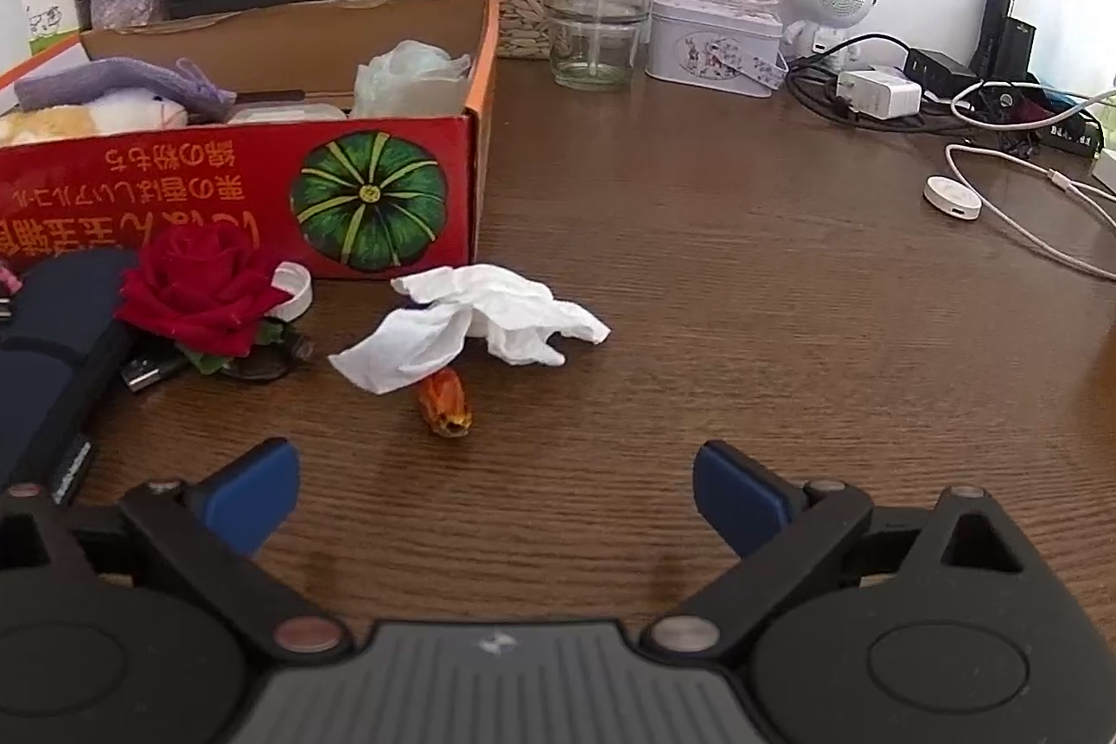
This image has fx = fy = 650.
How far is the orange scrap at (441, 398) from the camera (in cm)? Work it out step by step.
Actual size ≈ 2.0 cm
Opposite edges: (432, 374), (457, 437)
Apparent size = √((457 − 432)² + (437 − 374)²) = 68 px
Depth = focal length × actual size ÷ apparent size = 650 × 2.0 ÷ 68 = 19.1 cm
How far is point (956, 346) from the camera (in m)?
0.226
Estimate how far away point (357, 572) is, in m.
0.154
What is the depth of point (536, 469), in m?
0.183
